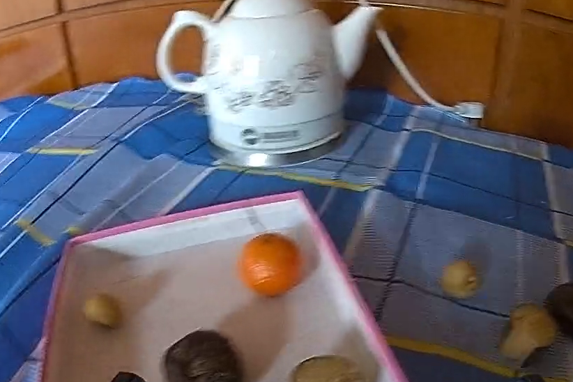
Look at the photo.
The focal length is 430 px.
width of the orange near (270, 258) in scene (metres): 0.040
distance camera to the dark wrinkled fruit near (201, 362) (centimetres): 21.0
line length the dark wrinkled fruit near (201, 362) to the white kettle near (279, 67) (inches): 10.9
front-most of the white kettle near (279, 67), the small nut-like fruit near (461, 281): small nut-like fruit
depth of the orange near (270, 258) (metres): 0.268
